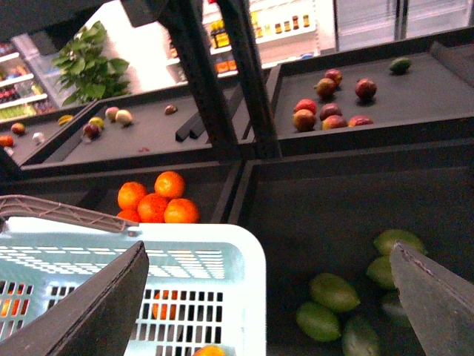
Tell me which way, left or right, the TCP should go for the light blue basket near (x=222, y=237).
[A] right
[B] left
B

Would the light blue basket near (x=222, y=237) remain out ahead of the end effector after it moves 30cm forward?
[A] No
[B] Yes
A

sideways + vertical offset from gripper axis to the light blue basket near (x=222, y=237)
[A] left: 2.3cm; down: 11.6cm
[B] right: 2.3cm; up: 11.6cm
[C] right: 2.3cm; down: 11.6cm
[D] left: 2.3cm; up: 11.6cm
A

